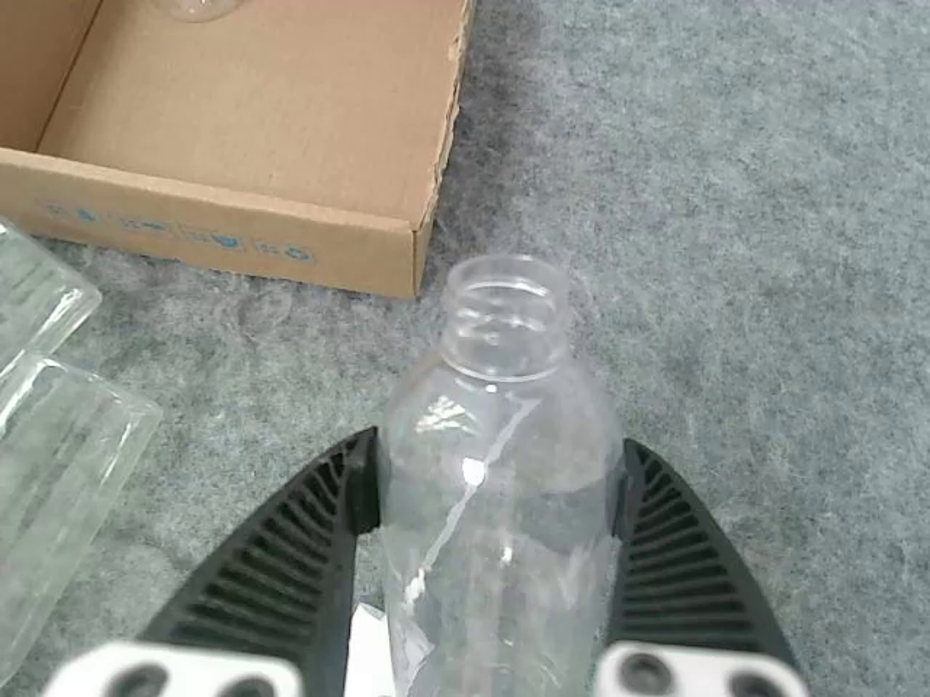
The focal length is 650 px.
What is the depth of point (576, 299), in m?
0.25
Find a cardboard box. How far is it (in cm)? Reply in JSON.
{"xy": [269, 138], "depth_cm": 26.1}
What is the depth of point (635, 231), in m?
0.26
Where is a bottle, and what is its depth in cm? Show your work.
Location: (499, 471)
Endpoints: (379, 476), (618, 476)
Size in the image = 618 − 379 = 239 px
Actual size ≈ 4.6 cm
Distance = focal length × actual size ÷ size in the image = 650 × 4.6 ÷ 239 = 12.5 cm
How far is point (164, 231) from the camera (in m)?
0.22
